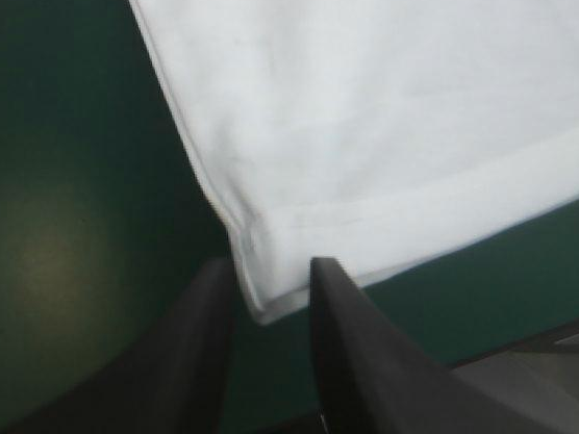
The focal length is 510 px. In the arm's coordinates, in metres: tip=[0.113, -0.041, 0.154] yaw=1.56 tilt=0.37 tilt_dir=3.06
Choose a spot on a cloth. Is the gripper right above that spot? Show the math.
Cloth: at (385, 145)
Spot straight below the gripper: (269, 247)
Offset right in the picture ≈ 0.042 m
Offset up in the picture ≈ 0.035 m
Picture right, in the arm's axes = (cos(yaw), sin(yaw)) = (cos(1.56), sin(1.56)) = (0.011, 1.000)
Picture up, in the arm's axes = (-sin(yaw), cos(yaw)) = (-1.000, 0.011)
Move = offset right × picture right + offset up × picture up = 0.042 × (0.011, 1.000) + 0.035 × (-1.000, 0.011) = (-0.035, 0.042) m
New position = tip + move = (0.113, -0.041) + (-0.035, 0.042) = (0.078, 0.001) m
Distance to move = √((-0.035)² + 0.042²) = 0.055 m
Lined up (within 0.02 m)? 0.055 ≥ 0.02, so no
